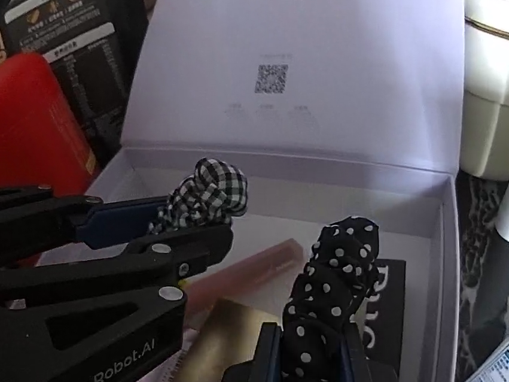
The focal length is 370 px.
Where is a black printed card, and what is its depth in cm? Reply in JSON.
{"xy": [386, 307], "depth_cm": 17.4}
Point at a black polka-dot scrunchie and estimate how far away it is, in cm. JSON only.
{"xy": [326, 300], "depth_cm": 11.7}
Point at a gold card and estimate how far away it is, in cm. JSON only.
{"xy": [221, 337], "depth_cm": 15.7}
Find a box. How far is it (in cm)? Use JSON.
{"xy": [445, 258], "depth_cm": 17.1}
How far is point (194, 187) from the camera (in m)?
0.156
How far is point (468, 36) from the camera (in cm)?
18.8
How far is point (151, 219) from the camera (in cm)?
15.8
